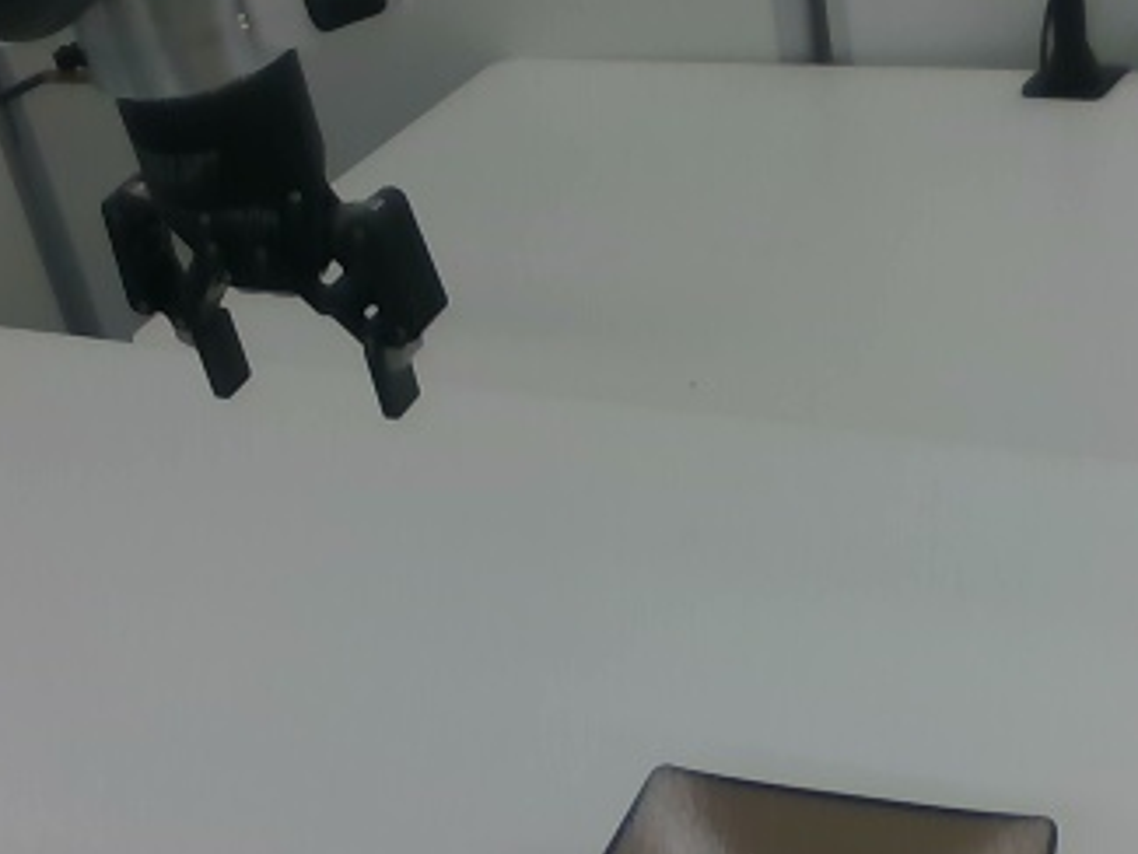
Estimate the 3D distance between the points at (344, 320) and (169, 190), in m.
0.090
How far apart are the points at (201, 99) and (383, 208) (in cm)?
8.3
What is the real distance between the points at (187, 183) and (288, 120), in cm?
4.8
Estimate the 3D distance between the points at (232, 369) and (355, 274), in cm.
10.0
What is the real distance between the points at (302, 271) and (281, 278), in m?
0.011
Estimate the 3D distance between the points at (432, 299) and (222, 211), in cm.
9.5
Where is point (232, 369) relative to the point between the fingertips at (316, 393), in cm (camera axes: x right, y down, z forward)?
-4.0, -1.2, 1.5
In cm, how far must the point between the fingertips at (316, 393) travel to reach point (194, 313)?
6.4
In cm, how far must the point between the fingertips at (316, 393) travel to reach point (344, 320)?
6.6
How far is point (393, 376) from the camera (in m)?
0.911
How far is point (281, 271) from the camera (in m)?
0.883
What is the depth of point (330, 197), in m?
0.877
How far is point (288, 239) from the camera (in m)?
0.879
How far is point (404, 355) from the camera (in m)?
0.911
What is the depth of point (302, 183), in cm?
86.2
